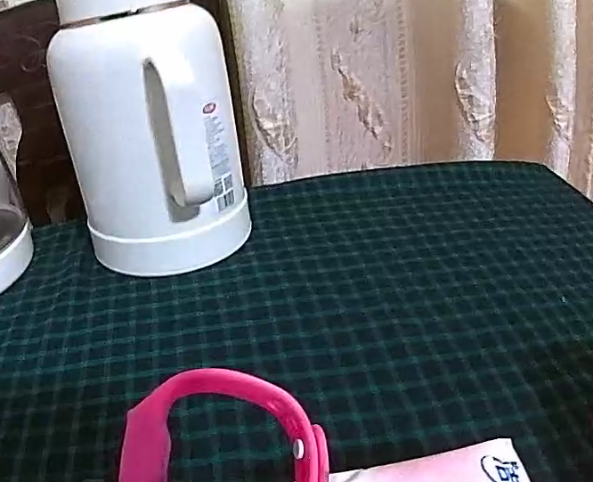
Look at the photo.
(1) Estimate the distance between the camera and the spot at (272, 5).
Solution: 504 mm
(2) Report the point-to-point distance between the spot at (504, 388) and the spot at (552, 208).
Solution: 245 mm
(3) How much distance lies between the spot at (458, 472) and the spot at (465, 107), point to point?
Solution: 504 mm
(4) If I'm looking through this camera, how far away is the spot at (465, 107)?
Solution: 602 mm
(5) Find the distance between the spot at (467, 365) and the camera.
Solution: 295 mm
